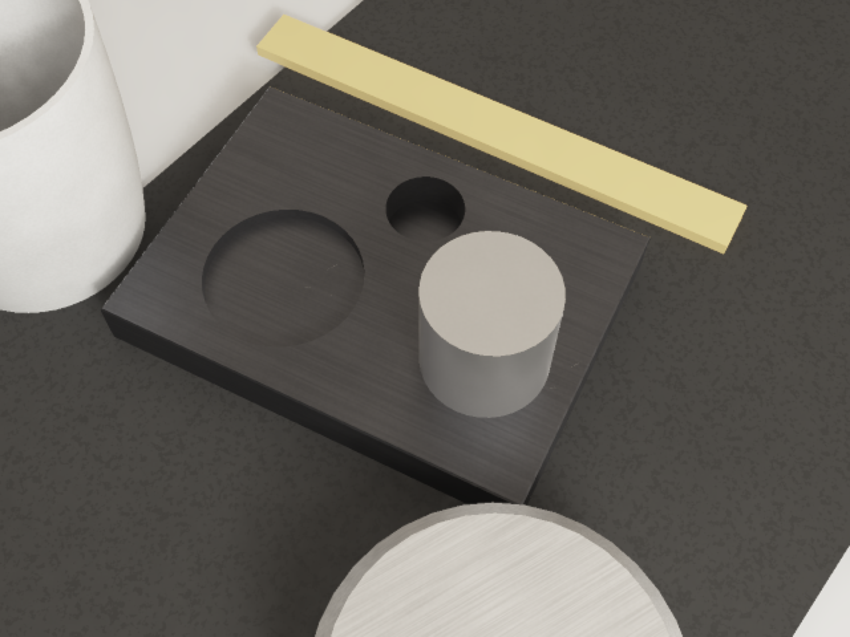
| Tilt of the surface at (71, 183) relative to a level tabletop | 89° |
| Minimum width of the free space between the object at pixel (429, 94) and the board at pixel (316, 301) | 1.6 centimeters |
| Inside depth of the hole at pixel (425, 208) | 1.2 centimeters |
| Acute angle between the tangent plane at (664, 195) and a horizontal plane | 0° |
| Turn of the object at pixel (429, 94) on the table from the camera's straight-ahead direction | 62° |
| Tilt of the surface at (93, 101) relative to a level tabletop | 90° |
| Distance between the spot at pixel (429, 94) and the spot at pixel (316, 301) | 9.0 centimeters |
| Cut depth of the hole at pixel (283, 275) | 0.4 centimeters |
